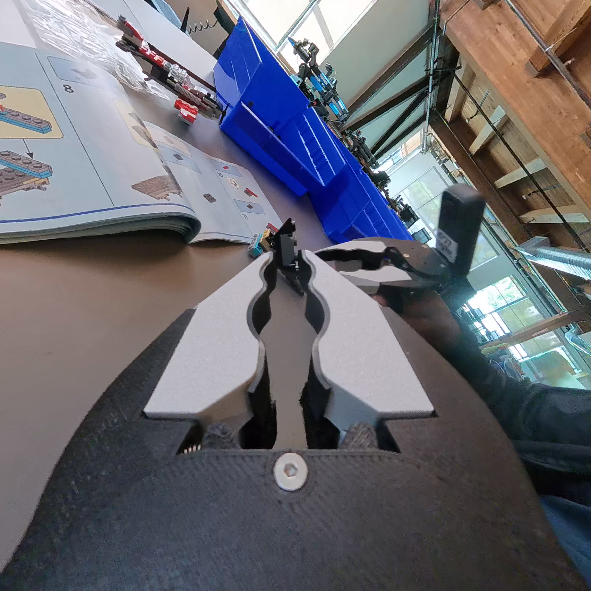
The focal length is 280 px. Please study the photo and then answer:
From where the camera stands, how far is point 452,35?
4.038 metres

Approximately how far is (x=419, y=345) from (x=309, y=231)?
1.329 ft

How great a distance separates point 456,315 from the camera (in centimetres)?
42.5

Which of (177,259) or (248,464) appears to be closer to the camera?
(248,464)

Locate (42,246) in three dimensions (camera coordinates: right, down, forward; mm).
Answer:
(-126, -25, 135)

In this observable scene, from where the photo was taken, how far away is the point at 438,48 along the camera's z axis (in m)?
4.776

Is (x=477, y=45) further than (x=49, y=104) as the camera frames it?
Yes

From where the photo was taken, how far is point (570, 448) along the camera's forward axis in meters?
0.322

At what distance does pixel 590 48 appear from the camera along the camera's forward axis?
3.109 m

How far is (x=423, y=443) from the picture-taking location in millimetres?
60

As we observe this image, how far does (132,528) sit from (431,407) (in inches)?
2.44

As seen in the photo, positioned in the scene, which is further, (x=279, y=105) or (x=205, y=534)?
(x=279, y=105)

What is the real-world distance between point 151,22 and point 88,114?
1.379 ft

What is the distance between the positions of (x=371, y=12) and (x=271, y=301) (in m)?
5.054

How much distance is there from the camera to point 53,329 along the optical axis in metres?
0.122

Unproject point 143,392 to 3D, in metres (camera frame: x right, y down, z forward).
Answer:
(-0.037, 0.023, 0.069)

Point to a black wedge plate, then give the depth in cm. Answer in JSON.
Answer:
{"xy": [287, 249], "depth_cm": 14.1}

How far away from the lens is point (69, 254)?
0.470 feet
